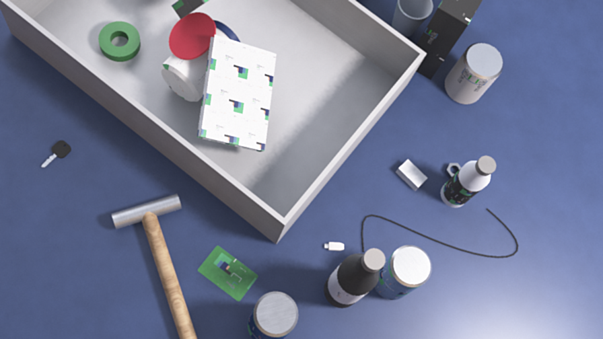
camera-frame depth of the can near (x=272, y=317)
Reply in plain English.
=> The can near (x=272, y=317) has a depth from the camera of 104.2 centimeters.
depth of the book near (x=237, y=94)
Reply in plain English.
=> The book near (x=237, y=94) has a depth from the camera of 118.3 centimeters.
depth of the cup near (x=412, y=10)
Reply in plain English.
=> The cup near (x=412, y=10) has a depth from the camera of 137.5 centimeters.
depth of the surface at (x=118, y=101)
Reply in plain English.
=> The surface at (x=118, y=101) has a depth from the camera of 116.0 centimeters.
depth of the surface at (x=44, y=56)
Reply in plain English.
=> The surface at (x=44, y=56) has a depth from the camera of 124.3 centimeters.
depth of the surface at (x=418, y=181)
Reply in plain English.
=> The surface at (x=418, y=181) has a depth from the camera of 126.2 centimeters.
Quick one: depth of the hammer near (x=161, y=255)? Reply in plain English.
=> The hammer near (x=161, y=255) has a depth from the camera of 114.6 centimeters.
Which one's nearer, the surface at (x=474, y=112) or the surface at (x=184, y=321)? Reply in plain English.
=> Out of the surface at (x=474, y=112) and the surface at (x=184, y=321), closest to the camera is the surface at (x=184, y=321).
